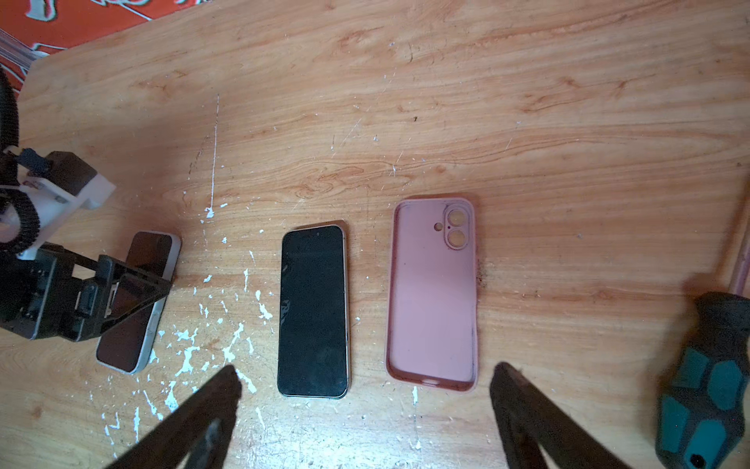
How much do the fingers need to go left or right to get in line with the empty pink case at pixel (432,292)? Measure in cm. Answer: Right 6.0 centimeters.
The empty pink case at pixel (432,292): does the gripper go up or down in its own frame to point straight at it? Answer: Down.
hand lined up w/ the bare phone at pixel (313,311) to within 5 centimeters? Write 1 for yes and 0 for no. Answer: 0
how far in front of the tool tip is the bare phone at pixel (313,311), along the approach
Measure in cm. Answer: 13.0 centimeters.
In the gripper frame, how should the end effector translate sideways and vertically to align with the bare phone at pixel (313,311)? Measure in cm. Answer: Left 4.8 centimeters; down 9.3 centimeters.
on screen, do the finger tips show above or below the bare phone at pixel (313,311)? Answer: Below.
